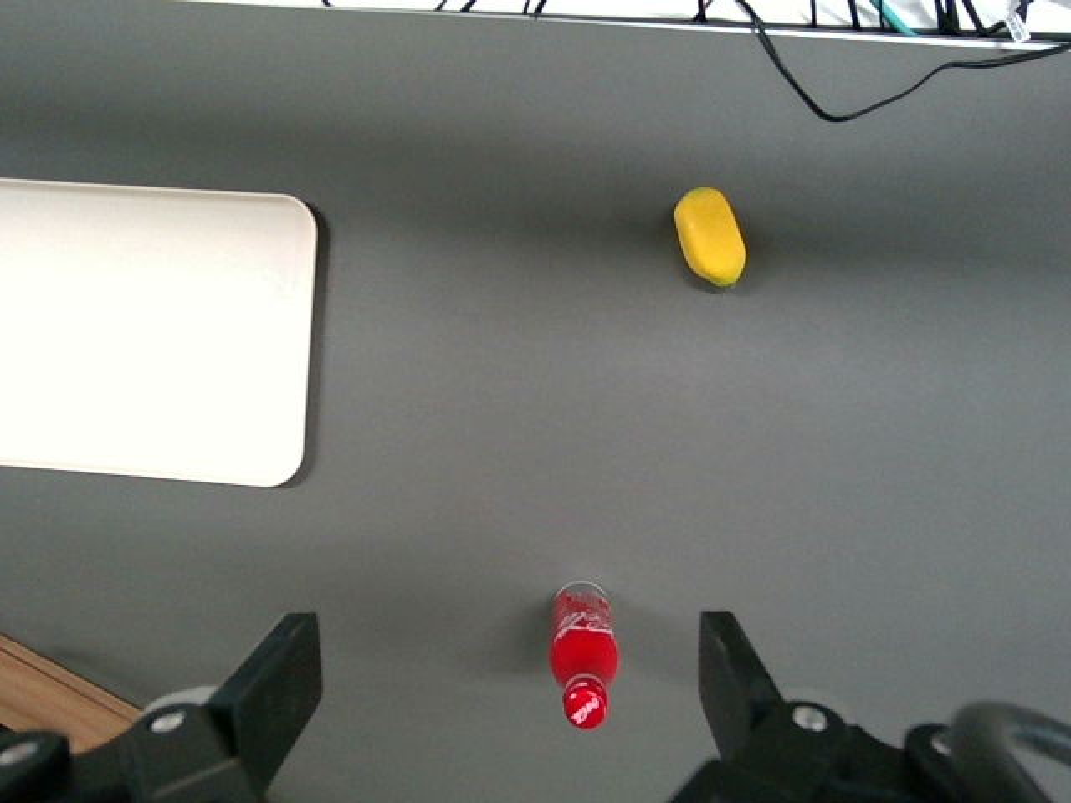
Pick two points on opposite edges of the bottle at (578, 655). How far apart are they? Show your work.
Physical size ≈ 4.7 cm
Edges: (551, 660), (616, 650)
Size in pixels = √((616 - 551)² + (660 - 650)²) = 66 px
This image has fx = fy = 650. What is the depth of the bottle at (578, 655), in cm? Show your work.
Depth = focal length · physical size / size in pixels = 650 · 4.7 / 66 = 46.3 cm
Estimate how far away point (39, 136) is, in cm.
59.5
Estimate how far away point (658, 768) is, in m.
0.59
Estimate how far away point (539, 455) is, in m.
0.59
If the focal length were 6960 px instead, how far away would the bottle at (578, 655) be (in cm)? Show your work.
Depth = focal length · physical size / size in pixels = 6960 · 4.7 / 66 = 495.6 cm
